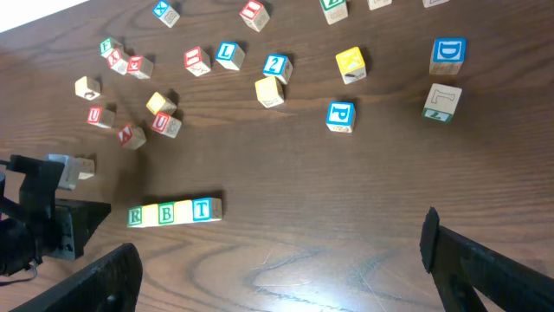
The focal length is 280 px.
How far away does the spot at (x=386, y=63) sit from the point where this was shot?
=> That's 14.5 inches.
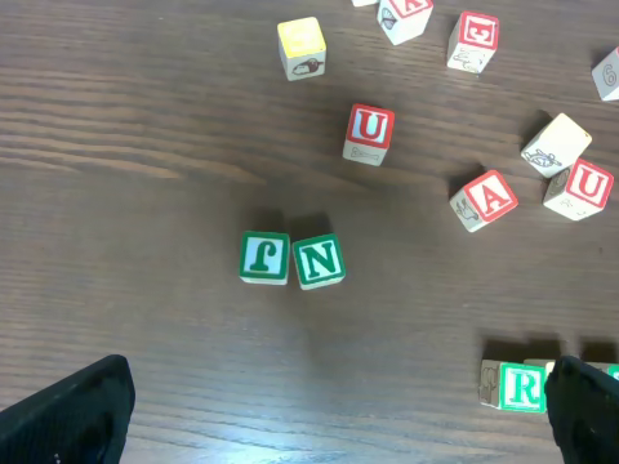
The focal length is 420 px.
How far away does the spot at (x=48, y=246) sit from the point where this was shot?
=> That's 11.8 inches.
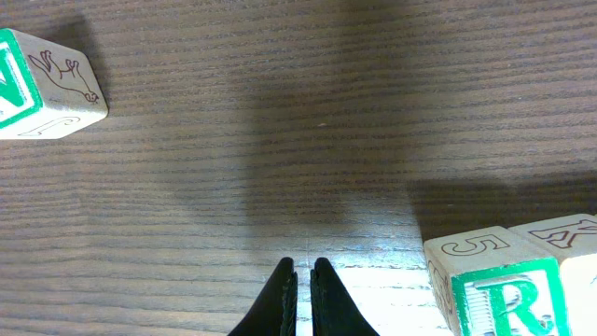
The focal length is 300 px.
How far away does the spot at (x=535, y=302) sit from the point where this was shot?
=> That's 3.4 inches.
